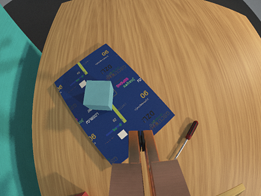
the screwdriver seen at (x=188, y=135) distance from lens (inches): 8.9
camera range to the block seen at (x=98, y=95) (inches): 7.8
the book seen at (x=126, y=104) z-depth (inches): 9.4
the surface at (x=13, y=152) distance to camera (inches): 13.8
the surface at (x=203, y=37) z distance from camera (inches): 12.4
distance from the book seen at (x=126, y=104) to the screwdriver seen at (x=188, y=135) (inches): 5.7
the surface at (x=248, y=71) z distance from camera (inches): 11.4
